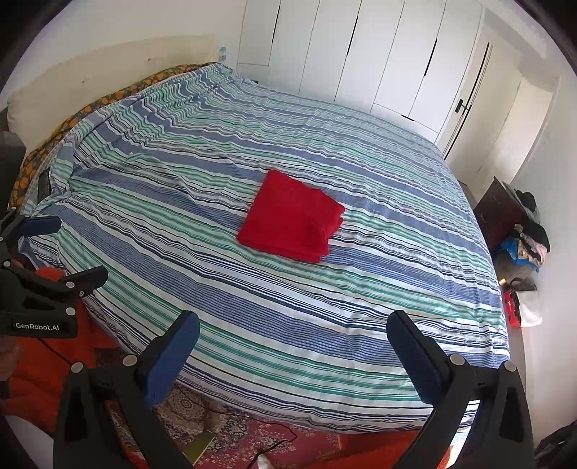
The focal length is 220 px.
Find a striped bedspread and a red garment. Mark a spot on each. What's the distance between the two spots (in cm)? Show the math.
Striped bedspread: pixel (157, 179), depth ~ 53.2 cm
Red garment: pixel (291, 220), depth ~ 49.4 cm
Difference across the image ~ 40.7 cm
Depth difference = 53.2 - 49.4 = 3.8 cm
Total distance = sqrt(difference across the image**2 + depth difference**2) = sqrt(40.7**2 + 3.8**2) = 40.9 cm
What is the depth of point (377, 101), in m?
1.730
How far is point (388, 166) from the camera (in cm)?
78.9
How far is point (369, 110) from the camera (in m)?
1.827
